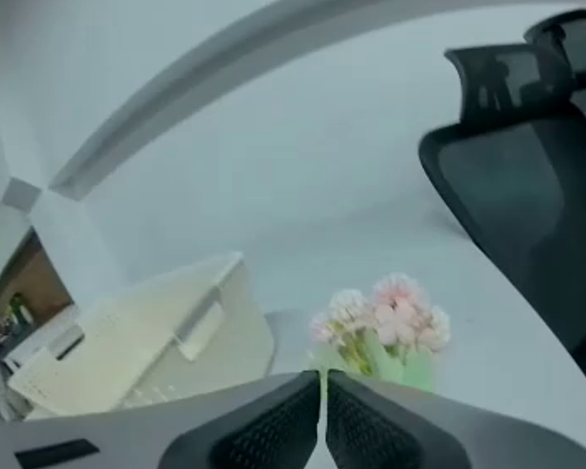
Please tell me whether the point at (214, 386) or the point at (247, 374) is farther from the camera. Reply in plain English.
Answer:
The more distant is the point at (247, 374).
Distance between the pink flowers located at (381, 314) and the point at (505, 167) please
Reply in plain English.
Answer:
Close to 406 millimeters.
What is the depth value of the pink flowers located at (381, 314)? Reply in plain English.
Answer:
Around 231 millimeters.
